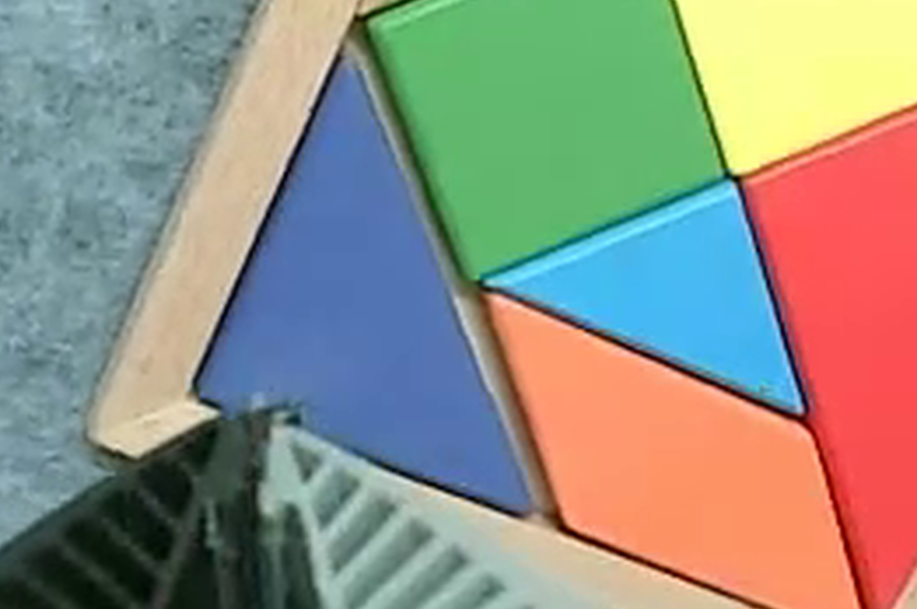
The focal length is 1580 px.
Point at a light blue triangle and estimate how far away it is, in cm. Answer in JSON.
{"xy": [673, 285], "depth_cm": 20.1}
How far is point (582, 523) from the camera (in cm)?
21.0
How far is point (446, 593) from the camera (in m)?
0.106
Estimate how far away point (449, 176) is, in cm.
19.5
